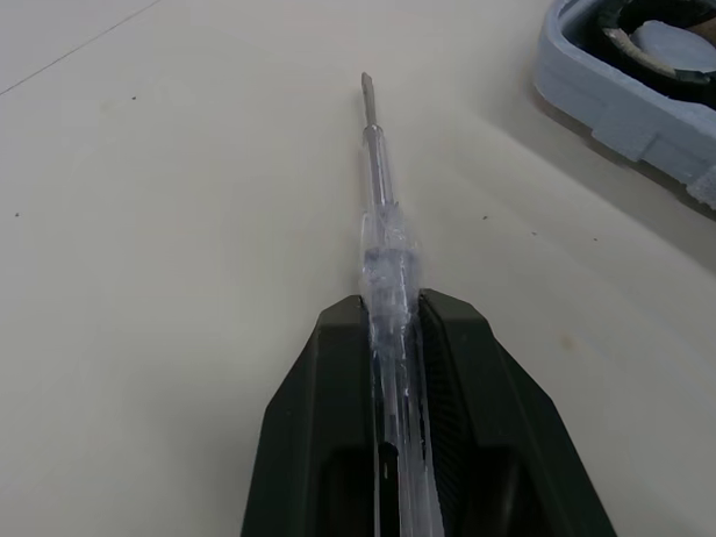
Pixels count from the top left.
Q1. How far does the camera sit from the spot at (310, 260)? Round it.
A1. 11 cm.

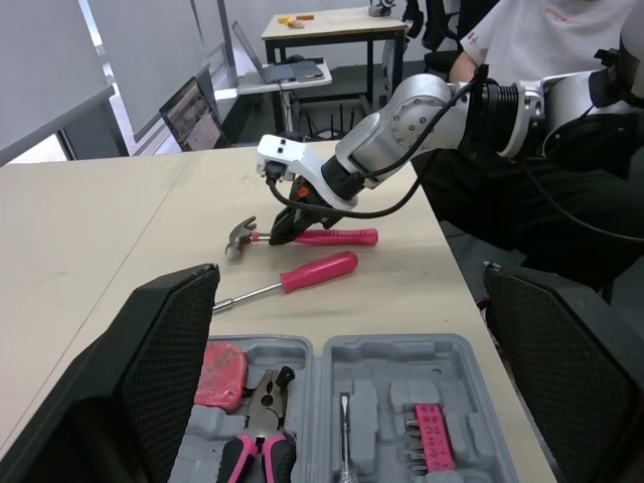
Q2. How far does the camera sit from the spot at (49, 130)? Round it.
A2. 92 cm.

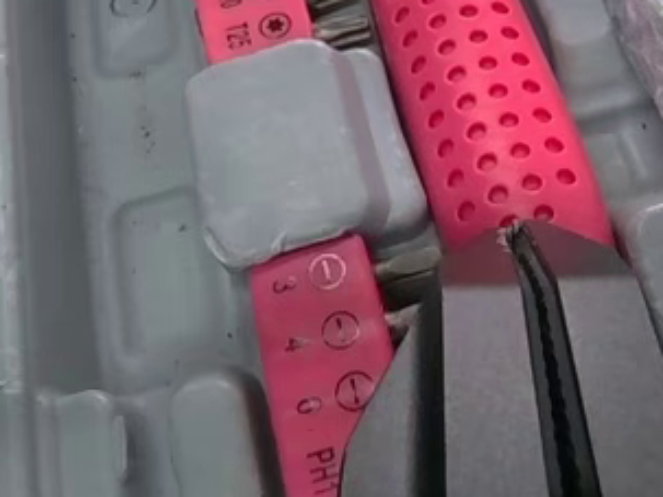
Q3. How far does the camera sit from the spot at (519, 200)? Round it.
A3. 11 cm.

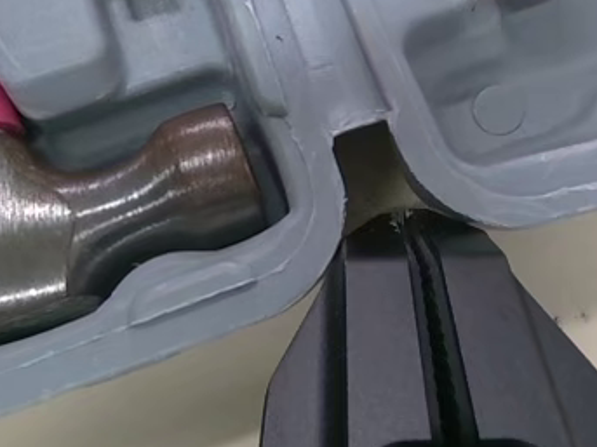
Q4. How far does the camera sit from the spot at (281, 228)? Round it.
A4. 9 cm.

